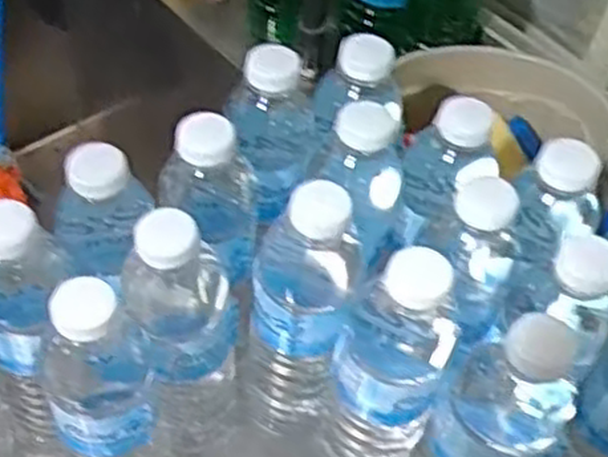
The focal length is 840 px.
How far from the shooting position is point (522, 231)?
19.49 inches

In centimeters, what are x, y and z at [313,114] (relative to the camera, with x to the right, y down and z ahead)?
(0.6, -7.1, 54.3)

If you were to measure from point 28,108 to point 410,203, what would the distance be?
0.774 m

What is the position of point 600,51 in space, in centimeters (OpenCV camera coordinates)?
(25.0, -14.9, 75.5)

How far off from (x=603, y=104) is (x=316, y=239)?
0.995ft

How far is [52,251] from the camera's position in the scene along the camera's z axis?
44.8cm

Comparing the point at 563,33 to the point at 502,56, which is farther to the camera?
the point at 563,33

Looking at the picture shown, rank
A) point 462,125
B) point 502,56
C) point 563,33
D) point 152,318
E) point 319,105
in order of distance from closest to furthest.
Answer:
point 152,318
point 462,125
point 319,105
point 502,56
point 563,33

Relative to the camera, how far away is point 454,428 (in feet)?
1.471

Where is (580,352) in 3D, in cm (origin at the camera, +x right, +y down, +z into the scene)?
(15.2, 6.9, 47.5)

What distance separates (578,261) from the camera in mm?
437

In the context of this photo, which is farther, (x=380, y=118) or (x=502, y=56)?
(x=502, y=56)

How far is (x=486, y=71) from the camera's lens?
686 mm

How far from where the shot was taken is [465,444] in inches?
17.75

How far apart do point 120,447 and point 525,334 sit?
21.7 cm

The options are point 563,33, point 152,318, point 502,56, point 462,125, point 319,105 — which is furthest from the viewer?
point 563,33

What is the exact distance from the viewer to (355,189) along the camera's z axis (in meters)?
0.530

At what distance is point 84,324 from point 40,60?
824 millimetres

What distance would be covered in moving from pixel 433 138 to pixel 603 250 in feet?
0.401

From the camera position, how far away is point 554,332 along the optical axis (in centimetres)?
40.0

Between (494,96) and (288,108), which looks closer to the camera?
(288,108)

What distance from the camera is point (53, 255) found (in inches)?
17.69
